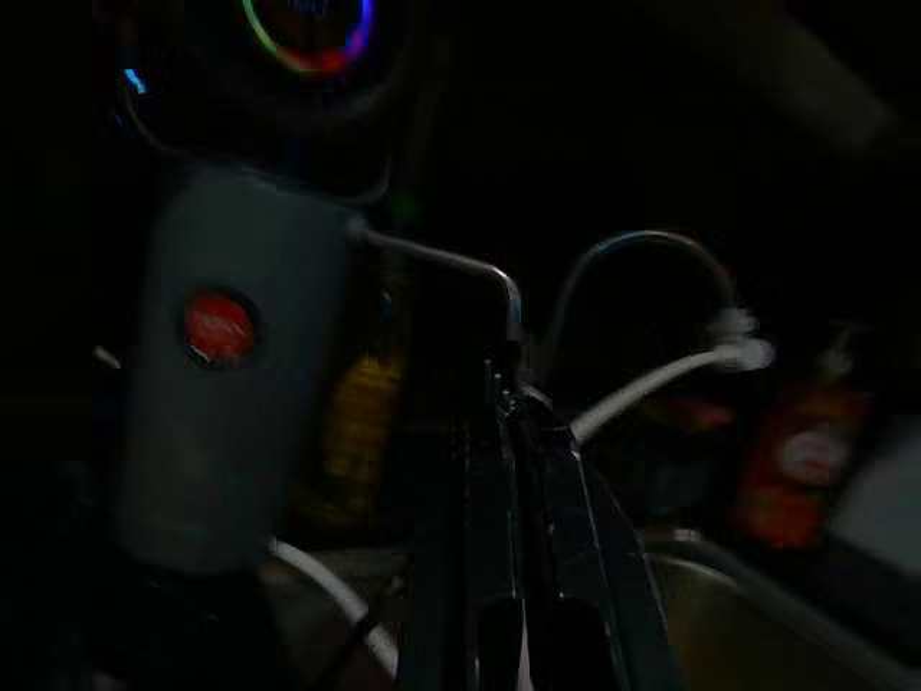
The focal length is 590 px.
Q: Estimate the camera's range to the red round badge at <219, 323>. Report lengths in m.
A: Estimated at 0.318 m.
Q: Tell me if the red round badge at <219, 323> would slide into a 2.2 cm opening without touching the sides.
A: no
